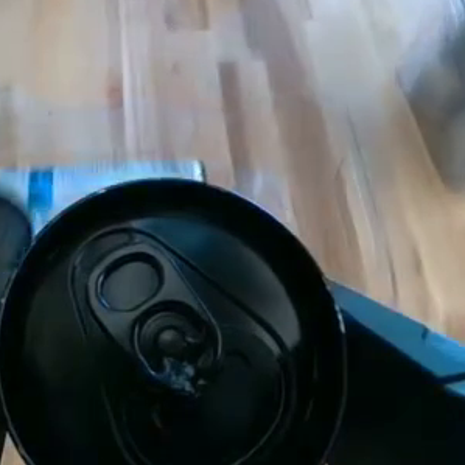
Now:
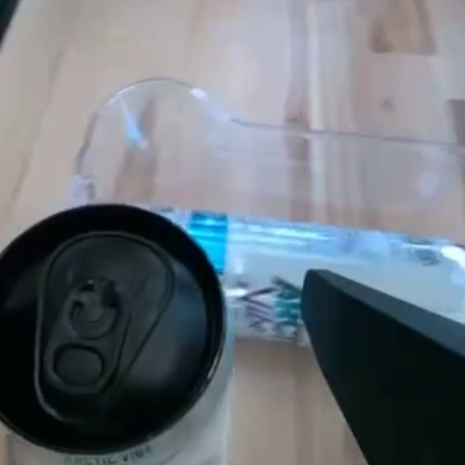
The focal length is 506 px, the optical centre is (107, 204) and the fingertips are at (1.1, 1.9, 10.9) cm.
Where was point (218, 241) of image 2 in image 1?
[47, 189]
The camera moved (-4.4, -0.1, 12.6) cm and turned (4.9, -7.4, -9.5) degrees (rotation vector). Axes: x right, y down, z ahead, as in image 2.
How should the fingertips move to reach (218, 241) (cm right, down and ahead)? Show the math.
Same point in image 1: (47, 189)
Lens distortion: small
Corrected for the turn = (47, 189) rotated by (-4.9, 7.4, 9.5) degrees = (112, 228)
Shift in x = 112 - 218 = -106 px
Pixels from centre = 112 - 107 = 5 px
Depth = (focal length * move right - pixels from centre * move ahead) / shift = (506 * (-4.4) - 5 * 12.6) / (-106) = (-2226.4 - 63) / (-106) = -2289.4 / (-106) = 21.6 cm
Right of the camera = (x - centre x) * depth / focal length = (218 - 107) * 21.6 / 506 = 4.7 cm
Down from the camera = (y - centre y) * depth / focal length = (241 - 204) * 21.6 / 506 = 1.6 cm
Offset = (right, down, depth) - fingertips = (4.7, 1.6, 21.6) - (1.1, 1.9, 10.9) = (3.6, -0.3, 10.7) cm
Between the fingers? no
